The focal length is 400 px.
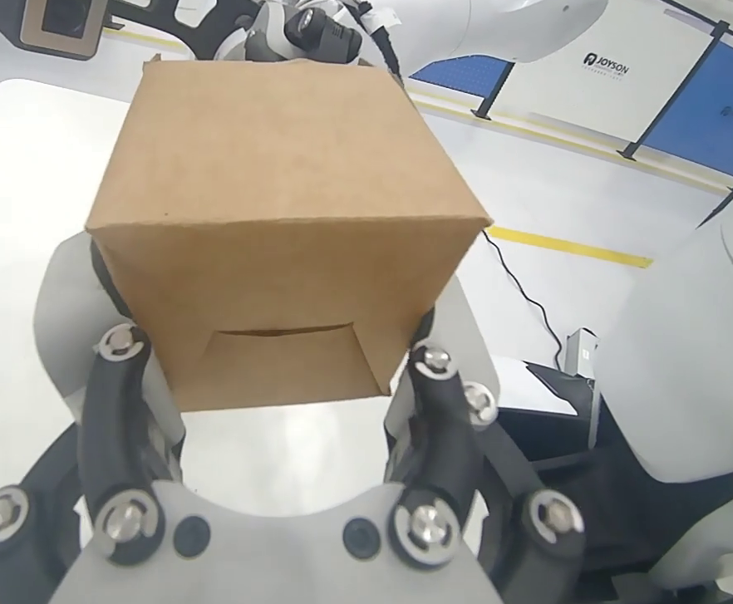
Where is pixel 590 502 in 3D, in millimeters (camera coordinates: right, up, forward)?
(327, -294, 675)

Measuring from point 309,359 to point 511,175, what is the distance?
107.94 inches

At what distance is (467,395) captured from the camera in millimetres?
93

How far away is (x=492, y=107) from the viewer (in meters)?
3.340

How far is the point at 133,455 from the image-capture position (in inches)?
2.58

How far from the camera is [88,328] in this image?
0.082 metres

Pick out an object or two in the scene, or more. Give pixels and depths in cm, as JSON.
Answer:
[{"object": "brown cardboard carton", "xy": [279, 177], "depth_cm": 8.1}]

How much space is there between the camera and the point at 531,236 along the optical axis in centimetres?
211.0

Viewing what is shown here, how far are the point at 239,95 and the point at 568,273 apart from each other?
211.1cm

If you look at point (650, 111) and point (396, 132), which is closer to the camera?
point (396, 132)

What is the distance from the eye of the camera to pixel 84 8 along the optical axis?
11.6 centimetres

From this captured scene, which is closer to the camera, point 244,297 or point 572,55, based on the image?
point 244,297

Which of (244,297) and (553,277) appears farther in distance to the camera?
(553,277)

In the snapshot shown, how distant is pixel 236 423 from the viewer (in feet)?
0.957

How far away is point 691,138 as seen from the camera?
3641 millimetres

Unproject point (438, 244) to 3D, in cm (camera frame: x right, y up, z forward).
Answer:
(1.5, 1.2, 8.9)

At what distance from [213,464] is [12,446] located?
0.128 m

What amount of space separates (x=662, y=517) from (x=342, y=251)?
63.9 cm
